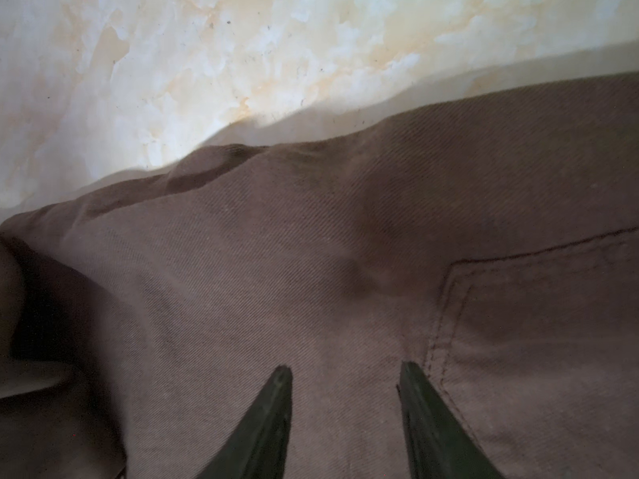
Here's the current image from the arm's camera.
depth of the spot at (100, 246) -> about 17.1 centimetres
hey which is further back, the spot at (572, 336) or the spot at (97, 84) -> the spot at (97, 84)
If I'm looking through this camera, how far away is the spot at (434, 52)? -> about 12.1 centimetres
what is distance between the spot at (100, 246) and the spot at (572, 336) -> about 24.2 centimetres
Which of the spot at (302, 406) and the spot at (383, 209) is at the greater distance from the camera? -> the spot at (302, 406)
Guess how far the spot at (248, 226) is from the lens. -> about 12.6 centimetres
